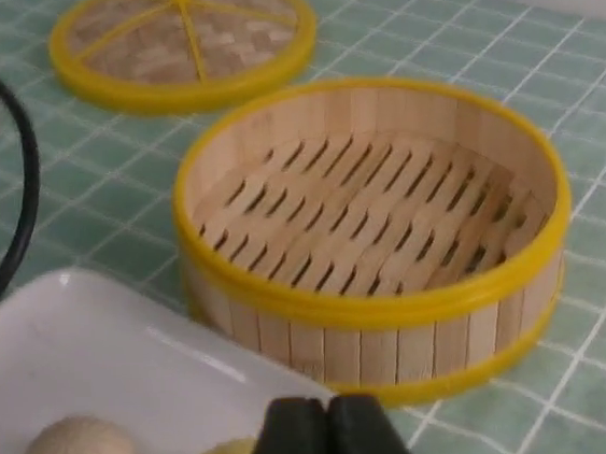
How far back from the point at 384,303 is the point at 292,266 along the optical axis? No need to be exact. about 6cm
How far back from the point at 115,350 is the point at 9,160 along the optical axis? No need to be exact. about 13cm
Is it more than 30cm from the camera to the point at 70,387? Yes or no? yes
